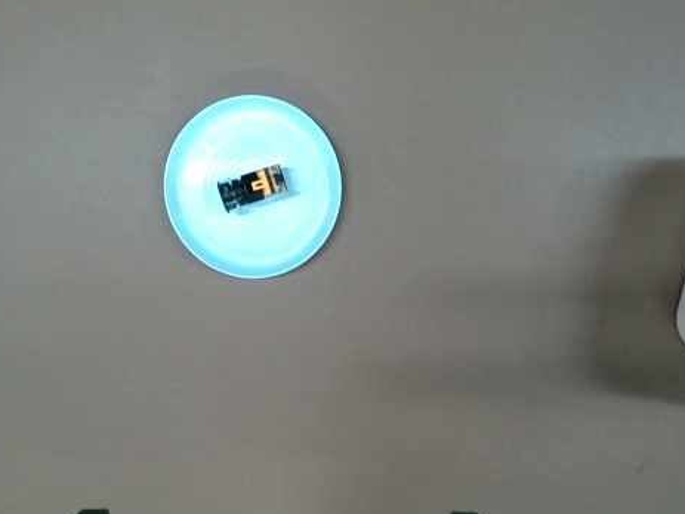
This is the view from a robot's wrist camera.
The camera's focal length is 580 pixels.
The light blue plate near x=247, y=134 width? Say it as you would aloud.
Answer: eighteen centimetres
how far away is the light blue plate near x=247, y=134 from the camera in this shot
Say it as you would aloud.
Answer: fifty-nine centimetres
